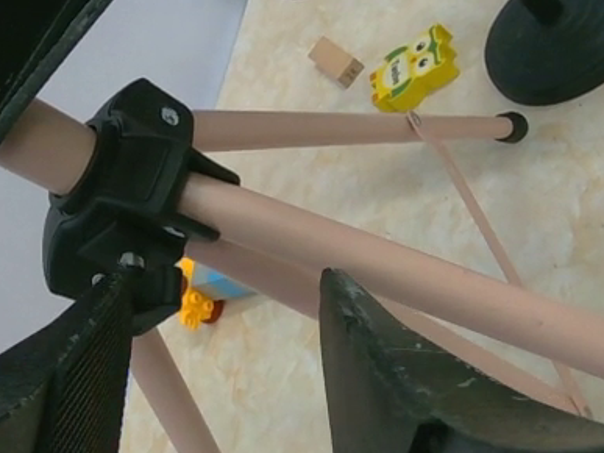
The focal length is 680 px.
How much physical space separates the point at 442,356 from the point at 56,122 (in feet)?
0.337

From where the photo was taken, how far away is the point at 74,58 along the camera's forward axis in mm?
728

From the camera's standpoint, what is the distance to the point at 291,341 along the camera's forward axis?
518mm

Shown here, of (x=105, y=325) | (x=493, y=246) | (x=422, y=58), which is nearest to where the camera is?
(x=105, y=325)

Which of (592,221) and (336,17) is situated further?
(336,17)

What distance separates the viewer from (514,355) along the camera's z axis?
383 mm

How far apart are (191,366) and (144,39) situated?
1.352 ft

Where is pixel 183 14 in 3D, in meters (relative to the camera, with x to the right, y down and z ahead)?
(-0.154, -0.272, 0.845)

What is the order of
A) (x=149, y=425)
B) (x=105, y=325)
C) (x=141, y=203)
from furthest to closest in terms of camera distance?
(x=149, y=425) → (x=141, y=203) → (x=105, y=325)

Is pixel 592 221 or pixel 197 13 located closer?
pixel 592 221

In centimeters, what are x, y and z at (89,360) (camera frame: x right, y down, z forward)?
(-3.2, 2.0, 9.9)

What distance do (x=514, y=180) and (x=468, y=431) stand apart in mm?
389

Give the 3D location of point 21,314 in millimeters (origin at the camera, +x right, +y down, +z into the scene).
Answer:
(-275, 86, 635)

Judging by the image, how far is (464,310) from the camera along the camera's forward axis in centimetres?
15.9

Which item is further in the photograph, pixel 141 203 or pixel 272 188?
pixel 272 188

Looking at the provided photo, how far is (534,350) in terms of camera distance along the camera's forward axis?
16.1cm

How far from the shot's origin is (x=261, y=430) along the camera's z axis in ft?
1.644

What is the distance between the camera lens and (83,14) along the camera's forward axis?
0.449ft

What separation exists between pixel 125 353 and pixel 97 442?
0.027m

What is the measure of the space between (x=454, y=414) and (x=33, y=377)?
0.052 metres

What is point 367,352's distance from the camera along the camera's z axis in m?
0.101

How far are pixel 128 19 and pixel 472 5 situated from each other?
1.409ft

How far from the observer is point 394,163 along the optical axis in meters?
0.525
